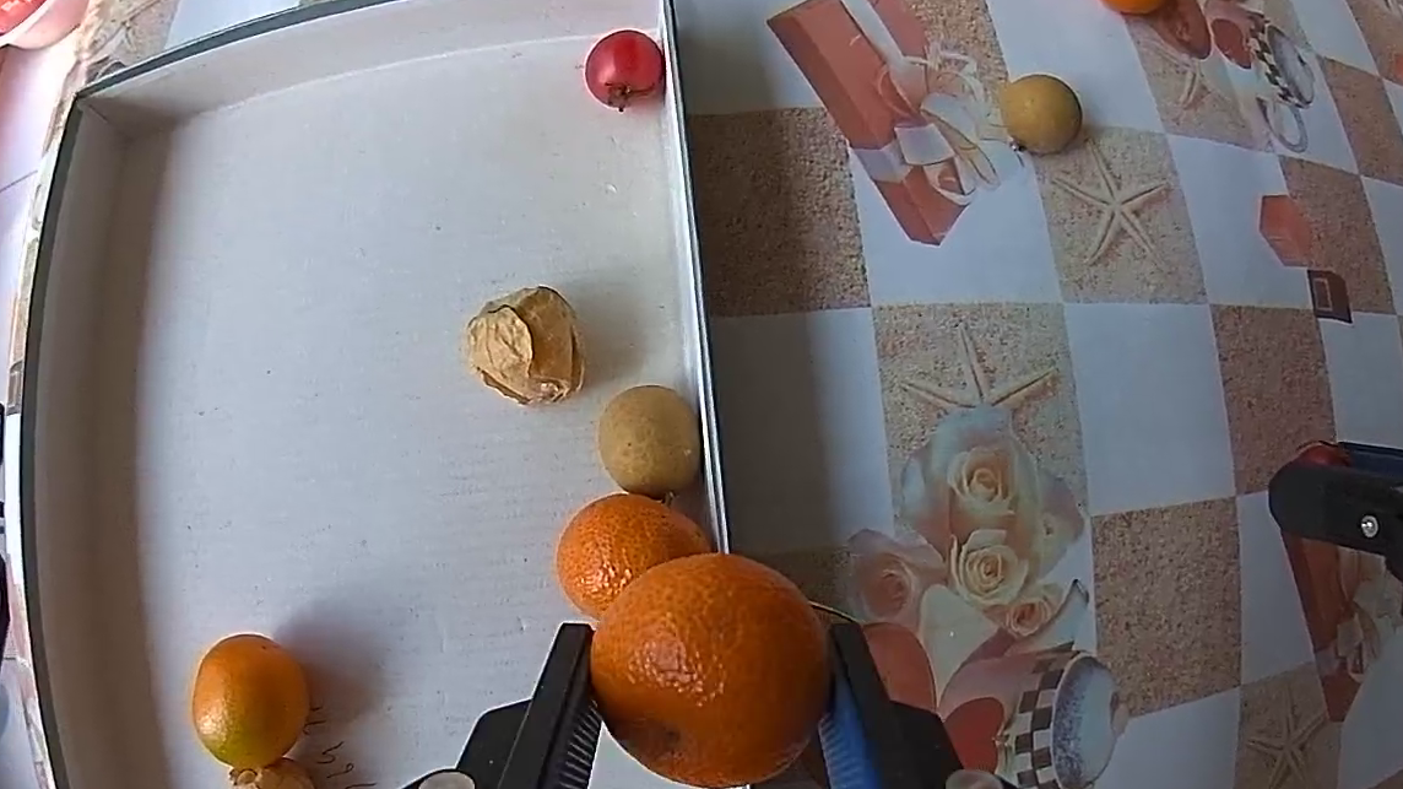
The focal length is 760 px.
I want a half-size crop that includes the small tan fruit near column 1041, row 115. Which half do I discard, left or right?
left
If the small tan fruit near column 1041, row 115 got shoved away from the orange near column 708, row 659, would it move to the right from the camera's view?
yes
Using the usual image convention with the origin at the top-left corner, which has a smaller row index: the orange near column 708, row 659 or the small tan fruit near column 1041, row 115?
the small tan fruit
If arms enter from the left and right edges of the photo and the nearer arm always does the grasp, should the right arm take the white tray near column 285, row 210?
no
Is `depth(the orange near column 708, row 659) - depth(the small tan fruit near column 1041, row 115)` negative or positive?
negative
